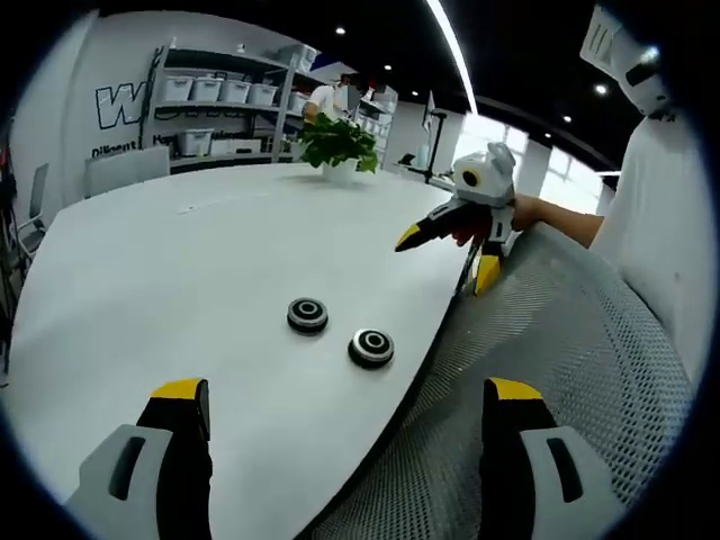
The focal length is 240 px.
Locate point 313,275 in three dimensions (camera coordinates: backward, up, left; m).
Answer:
(-0.341, 0.001, 0.062)

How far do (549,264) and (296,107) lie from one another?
9.861ft

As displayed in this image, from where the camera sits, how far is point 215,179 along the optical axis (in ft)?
2.575

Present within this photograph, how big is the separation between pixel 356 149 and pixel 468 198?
0.702 metres

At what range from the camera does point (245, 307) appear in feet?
0.827

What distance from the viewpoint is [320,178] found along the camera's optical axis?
1060 mm

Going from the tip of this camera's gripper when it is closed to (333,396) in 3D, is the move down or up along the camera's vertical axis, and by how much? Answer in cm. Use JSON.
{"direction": "down", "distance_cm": 4.5}

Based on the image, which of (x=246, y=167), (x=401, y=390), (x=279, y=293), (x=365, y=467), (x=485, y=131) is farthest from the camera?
(x=485, y=131)

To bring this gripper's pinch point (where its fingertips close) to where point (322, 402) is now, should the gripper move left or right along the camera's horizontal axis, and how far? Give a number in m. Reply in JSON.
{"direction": "left", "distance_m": 0.032}

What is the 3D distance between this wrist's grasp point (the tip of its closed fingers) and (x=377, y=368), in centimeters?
11.2

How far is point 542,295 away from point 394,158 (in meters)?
5.891

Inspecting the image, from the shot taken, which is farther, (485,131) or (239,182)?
(485,131)

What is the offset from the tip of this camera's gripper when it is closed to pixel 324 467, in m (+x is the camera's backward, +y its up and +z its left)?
(-0.013, -0.078, 0.026)

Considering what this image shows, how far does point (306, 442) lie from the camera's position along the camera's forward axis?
14.3 cm

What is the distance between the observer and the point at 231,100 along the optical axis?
1559 millimetres

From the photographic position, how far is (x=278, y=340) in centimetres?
22.4

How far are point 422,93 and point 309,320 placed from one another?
6.151 m

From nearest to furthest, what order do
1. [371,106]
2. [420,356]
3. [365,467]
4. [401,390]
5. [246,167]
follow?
[365,467], [401,390], [420,356], [246,167], [371,106]

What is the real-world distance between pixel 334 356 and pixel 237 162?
2.905m

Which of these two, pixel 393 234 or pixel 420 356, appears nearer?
pixel 420 356

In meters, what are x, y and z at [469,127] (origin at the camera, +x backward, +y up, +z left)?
(-4.365, 3.494, -2.678)

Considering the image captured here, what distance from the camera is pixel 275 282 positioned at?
1.000 ft

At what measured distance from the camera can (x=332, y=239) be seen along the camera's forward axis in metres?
0.465

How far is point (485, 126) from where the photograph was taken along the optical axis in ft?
13.703

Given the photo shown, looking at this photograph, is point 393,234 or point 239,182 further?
point 239,182

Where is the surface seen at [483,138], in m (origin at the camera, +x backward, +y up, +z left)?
(-4.315, 3.193, -2.964)

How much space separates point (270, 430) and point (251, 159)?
2986 mm
